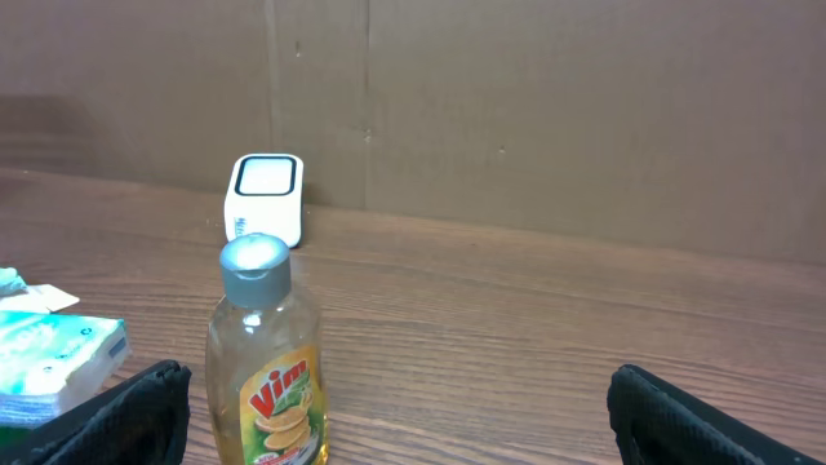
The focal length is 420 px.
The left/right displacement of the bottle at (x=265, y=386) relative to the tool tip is 7.1 cm left.
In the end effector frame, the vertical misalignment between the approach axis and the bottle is 8.4 cm down.
